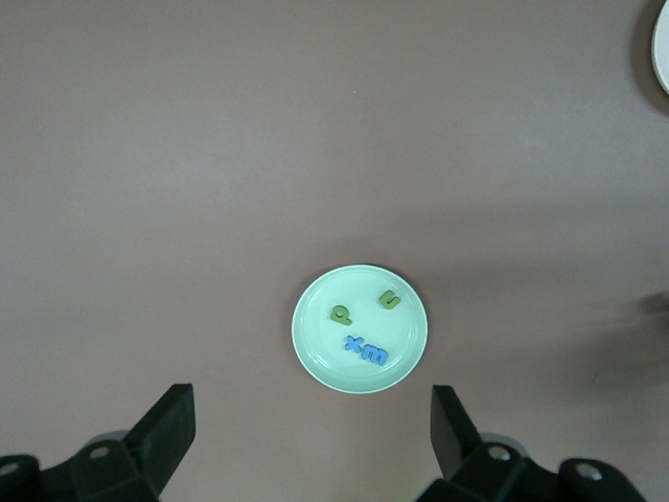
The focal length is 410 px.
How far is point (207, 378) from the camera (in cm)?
64.2
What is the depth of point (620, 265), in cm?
60.0
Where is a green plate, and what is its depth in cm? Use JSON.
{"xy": [359, 319], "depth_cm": 61.6}
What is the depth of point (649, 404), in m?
0.637
